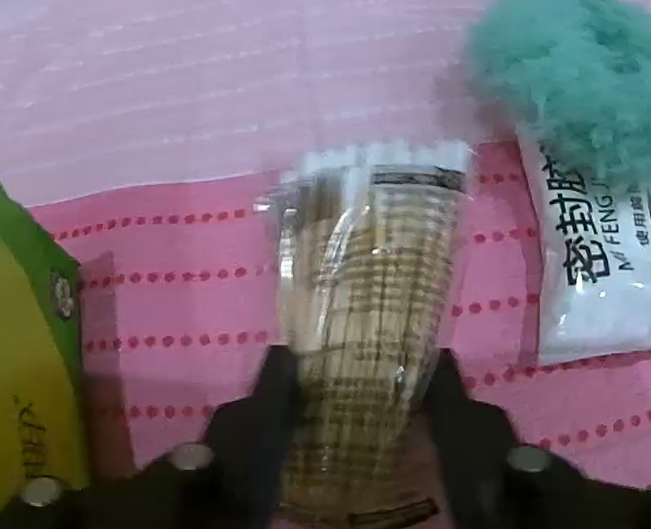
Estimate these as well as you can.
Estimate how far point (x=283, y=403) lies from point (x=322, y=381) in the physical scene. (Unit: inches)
0.7 inches

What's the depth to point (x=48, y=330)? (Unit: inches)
4.9 inches

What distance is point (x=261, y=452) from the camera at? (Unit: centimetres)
8.5 centimetres

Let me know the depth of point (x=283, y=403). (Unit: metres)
0.099 metres

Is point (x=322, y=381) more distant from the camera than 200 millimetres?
nope

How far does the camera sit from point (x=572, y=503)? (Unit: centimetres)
6.7 centimetres

